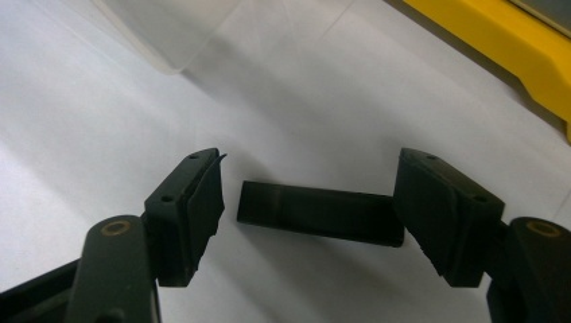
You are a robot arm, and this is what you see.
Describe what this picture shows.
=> Two dark gripper fingers are on either side of a black rectangular object on a white surface, with part of a translucent container and a yellow object near the top.
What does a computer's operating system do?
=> It manages the computer's hardware and lets other programs run on it.
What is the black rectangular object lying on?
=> A white surface.
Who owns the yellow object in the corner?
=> The photo can't tell.
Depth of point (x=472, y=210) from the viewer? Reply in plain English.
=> 0.064 m, roughly.
